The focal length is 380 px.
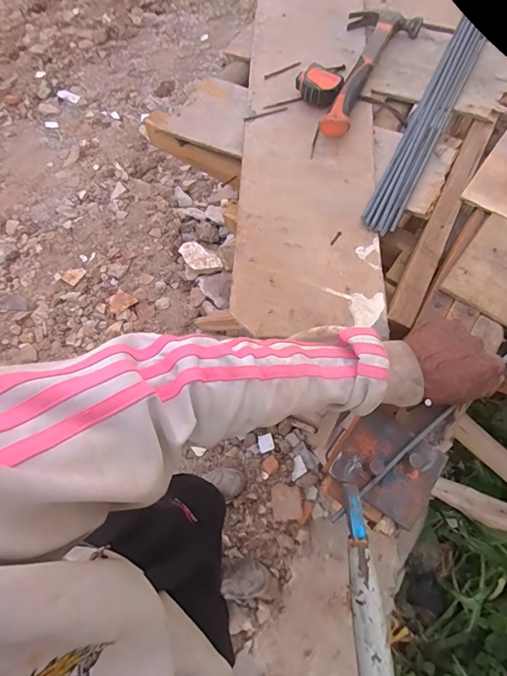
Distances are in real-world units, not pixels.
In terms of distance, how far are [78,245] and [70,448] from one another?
1.837m

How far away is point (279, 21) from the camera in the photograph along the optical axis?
72.6cm

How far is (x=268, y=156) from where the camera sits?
1.960 feet

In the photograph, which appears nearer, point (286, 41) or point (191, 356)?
point (191, 356)

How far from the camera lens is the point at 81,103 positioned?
2233 mm

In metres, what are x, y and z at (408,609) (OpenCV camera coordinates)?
(0.660, 1.147, 1.628)

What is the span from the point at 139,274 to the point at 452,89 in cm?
141.0

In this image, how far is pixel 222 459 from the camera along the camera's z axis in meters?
1.394

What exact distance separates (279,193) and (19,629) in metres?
0.547

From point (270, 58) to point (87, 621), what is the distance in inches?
32.52

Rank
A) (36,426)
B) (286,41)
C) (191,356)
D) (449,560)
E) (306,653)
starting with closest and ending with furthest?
(36,426)
(191,356)
(286,41)
(306,653)
(449,560)

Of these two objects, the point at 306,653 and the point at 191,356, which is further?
the point at 306,653

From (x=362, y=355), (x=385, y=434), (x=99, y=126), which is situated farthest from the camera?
(x=99, y=126)

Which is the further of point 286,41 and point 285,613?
point 285,613

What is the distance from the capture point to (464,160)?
56.9cm

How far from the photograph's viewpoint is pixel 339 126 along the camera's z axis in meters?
0.563

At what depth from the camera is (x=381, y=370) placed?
0.343 metres

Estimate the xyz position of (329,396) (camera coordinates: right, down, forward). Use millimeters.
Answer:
(71, 54, 352)

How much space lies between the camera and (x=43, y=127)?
2.098m

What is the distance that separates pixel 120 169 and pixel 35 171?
454mm

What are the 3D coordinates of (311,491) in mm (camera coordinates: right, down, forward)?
(198, 520, 1303)

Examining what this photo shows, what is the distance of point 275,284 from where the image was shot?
0.508 m

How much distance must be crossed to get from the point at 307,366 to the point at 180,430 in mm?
125
